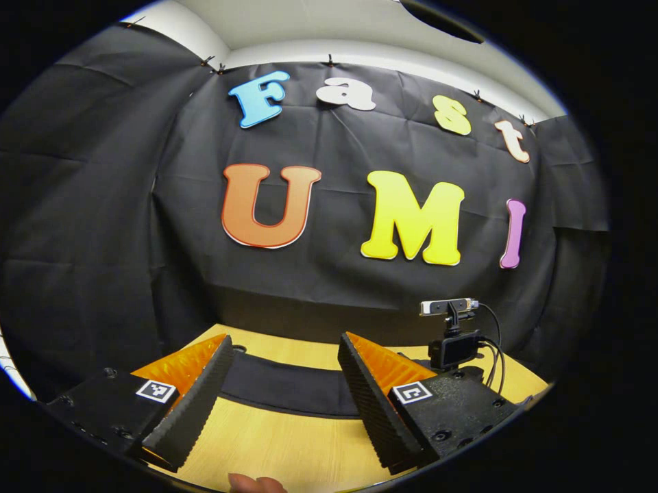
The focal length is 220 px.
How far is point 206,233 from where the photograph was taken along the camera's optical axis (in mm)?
624

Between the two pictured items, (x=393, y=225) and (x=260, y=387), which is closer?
(x=260, y=387)

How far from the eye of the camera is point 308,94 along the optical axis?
2.224 ft

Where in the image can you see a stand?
[452, 329]

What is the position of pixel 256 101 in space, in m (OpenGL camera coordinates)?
(-0.259, 0.669, -0.666)

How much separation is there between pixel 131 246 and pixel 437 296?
3.285ft

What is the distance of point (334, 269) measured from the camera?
0.624m

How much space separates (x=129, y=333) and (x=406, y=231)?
0.986 meters

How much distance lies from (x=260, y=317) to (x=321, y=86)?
3.404ft

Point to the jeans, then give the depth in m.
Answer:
(287, 390), 0.360 m

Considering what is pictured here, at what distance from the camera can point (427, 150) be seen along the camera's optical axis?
0.670m

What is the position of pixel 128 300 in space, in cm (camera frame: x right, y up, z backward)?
(-63.1, -19.9, -46.3)

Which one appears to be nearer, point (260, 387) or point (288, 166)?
point (260, 387)

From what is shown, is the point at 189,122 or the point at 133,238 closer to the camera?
the point at 133,238

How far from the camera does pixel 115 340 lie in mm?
385

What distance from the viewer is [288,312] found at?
62.9 centimetres

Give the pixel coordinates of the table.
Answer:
(280, 445)

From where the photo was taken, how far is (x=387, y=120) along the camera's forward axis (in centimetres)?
67.4

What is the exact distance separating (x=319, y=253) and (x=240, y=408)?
493mm

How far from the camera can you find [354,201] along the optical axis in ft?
2.123
